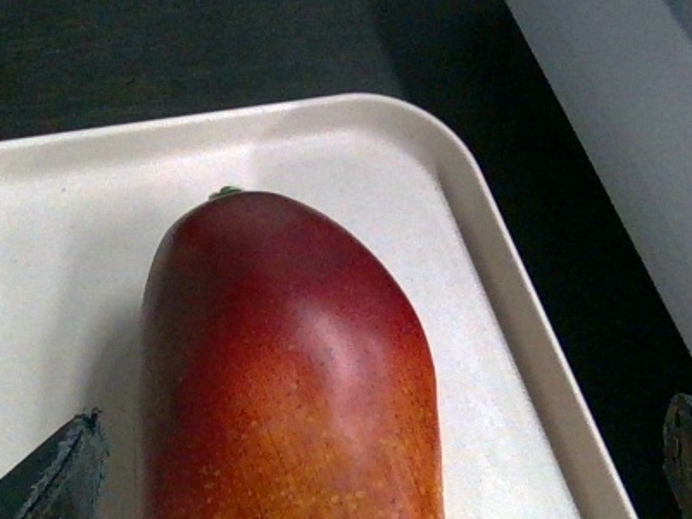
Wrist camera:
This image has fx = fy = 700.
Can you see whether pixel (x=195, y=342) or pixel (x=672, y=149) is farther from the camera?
pixel (x=672, y=149)
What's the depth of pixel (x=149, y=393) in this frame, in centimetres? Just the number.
12.9
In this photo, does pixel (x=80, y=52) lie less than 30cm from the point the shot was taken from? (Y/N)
Y.
